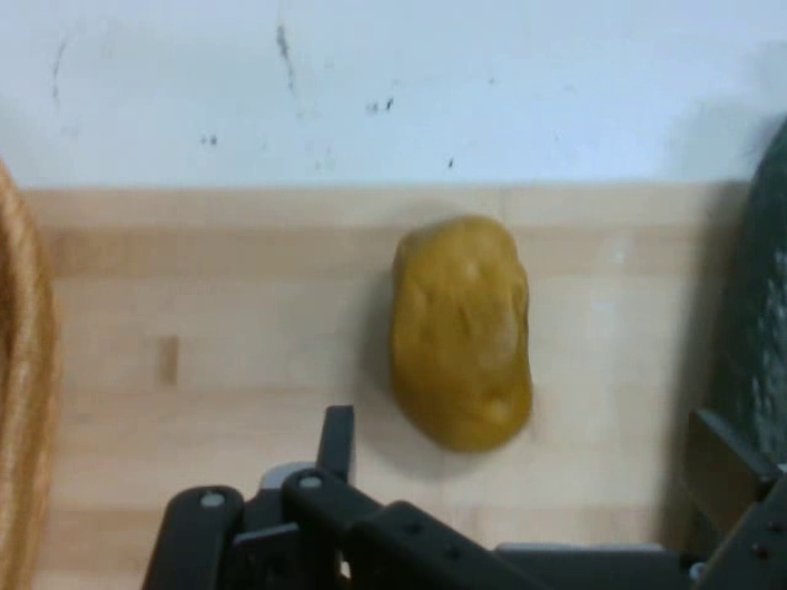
(1) Can I get the width of the potato at pixel (462, 332) (centimeters)? No need to be exact.
Solution: 5 centimeters
(2) What does the potato at pixel (462, 332) measure lengthwise (centimeters)? No need to be exact.
Solution: 9 centimeters
(3) Camera distance of the potato at pixel (462, 332) (centimeters)? No need to be exact.
Solution: 27 centimeters
